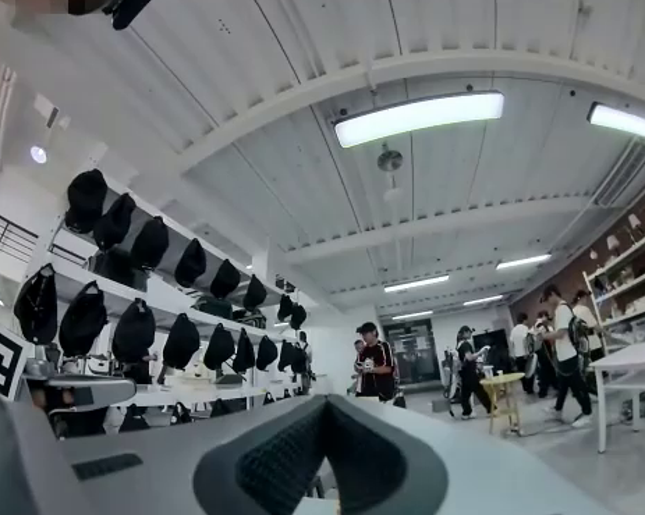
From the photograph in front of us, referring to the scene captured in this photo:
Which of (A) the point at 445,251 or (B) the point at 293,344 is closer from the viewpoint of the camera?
(B) the point at 293,344

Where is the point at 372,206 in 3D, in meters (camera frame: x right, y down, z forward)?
(0.588, -0.610, 2.469)

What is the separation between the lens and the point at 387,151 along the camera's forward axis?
146.4 centimetres

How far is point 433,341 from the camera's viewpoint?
4.429 metres

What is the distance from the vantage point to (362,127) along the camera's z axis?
1.288 metres

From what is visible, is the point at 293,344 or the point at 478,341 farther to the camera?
the point at 478,341

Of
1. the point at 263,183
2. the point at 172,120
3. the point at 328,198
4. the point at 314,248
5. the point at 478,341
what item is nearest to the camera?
the point at 172,120

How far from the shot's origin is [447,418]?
105.38 inches

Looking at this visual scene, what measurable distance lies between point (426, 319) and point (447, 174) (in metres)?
3.765

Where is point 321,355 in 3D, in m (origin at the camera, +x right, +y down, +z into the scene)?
(-0.039, 2.358, 4.700)

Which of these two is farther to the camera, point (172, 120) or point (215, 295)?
point (172, 120)

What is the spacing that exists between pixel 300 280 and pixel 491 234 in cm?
327.1

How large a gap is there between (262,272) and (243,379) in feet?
4.222

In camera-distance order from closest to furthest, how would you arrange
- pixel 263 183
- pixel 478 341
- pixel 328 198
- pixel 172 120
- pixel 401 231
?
pixel 172 120
pixel 263 183
pixel 328 198
pixel 401 231
pixel 478 341

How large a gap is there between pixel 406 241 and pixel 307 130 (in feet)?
7.024

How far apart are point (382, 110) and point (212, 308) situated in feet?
5.587

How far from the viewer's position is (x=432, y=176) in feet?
6.767

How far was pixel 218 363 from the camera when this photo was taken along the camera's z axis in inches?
38.02

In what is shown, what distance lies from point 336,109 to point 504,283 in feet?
18.643

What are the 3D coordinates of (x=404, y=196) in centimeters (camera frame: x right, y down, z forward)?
(93.4, -71.5, 233.5)

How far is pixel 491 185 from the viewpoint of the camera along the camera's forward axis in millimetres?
2098

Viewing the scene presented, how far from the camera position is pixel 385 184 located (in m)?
2.184

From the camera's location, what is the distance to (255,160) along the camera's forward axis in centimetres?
186.0
